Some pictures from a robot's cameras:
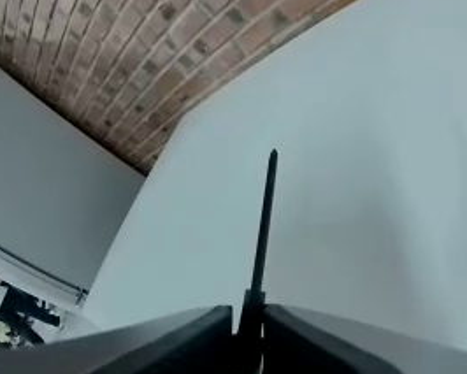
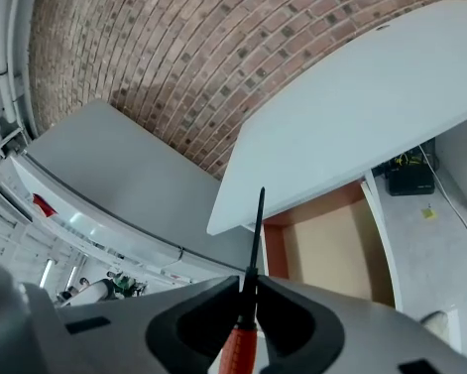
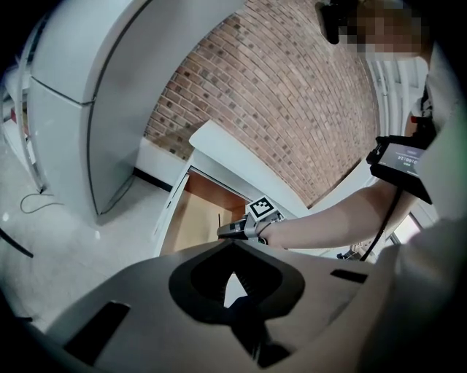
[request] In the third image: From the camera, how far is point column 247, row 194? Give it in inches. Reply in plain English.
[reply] Roughly 16.5 in.
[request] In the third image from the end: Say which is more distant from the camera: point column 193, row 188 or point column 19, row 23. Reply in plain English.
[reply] Point column 19, row 23 is further.
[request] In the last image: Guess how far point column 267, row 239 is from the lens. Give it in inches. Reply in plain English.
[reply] Looks like 9.8 in.
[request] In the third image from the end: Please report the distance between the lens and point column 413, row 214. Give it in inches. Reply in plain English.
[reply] Somewhere near 6.1 in.
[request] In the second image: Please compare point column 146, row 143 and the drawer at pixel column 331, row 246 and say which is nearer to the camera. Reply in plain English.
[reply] The drawer at pixel column 331, row 246 is the nearer one.
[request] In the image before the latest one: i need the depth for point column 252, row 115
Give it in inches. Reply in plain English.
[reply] 27.5 in from the camera.
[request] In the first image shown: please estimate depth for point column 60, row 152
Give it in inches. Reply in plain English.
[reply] Looks like 33.3 in.
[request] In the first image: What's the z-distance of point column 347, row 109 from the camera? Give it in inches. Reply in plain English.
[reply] The camera is 10.5 in from point column 347, row 109.
